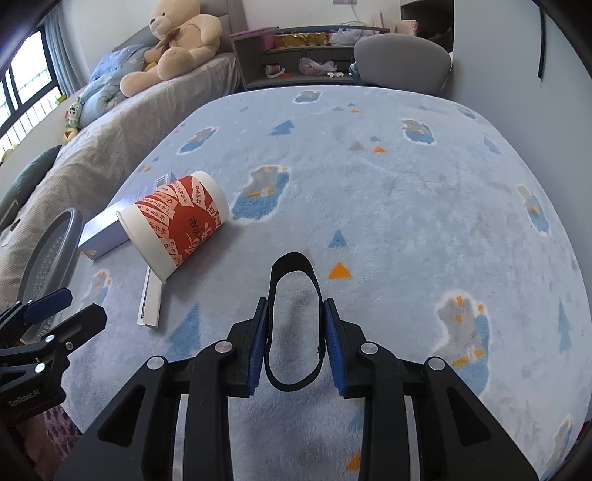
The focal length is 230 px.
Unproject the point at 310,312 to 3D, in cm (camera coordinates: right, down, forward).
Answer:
(0.9, 4.3, 14.6)

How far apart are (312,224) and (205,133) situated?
29.0cm

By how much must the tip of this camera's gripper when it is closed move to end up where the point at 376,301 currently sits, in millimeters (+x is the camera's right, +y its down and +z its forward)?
(53, 0, 15)

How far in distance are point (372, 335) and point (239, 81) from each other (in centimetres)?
165.0

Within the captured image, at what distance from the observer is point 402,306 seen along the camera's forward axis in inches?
5.47

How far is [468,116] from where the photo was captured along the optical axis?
310 mm

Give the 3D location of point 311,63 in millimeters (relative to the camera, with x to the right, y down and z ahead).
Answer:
(79, -967, 902)

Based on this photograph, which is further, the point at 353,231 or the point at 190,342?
the point at 353,231

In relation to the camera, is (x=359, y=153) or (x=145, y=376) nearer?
(x=145, y=376)

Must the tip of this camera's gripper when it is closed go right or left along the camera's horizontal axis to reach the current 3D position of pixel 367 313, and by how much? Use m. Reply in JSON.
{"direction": "right", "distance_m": 0.046}

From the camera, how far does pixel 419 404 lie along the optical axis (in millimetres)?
55

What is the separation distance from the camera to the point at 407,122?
286 millimetres

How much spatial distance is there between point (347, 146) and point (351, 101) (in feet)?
0.591

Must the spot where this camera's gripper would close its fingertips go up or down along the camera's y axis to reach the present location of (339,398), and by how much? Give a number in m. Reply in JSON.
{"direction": "down", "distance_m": 0.052}

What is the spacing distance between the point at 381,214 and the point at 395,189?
4.0 cm

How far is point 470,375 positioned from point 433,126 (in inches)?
13.67

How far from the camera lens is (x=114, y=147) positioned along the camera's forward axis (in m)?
0.542

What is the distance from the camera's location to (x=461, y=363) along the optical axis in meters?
0.107

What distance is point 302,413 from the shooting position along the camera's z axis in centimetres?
10.9

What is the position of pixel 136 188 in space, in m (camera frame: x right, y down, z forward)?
(-0.243, -0.090, 0.274)

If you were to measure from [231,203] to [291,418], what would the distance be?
7.55 inches

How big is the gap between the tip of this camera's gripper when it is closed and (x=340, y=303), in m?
0.033

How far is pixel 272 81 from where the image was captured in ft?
3.268

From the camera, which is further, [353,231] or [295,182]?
[295,182]

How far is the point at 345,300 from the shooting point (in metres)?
0.148

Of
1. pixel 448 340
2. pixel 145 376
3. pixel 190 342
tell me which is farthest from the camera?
pixel 190 342

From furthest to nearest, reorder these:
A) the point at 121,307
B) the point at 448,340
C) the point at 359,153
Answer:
the point at 359,153 → the point at 121,307 → the point at 448,340
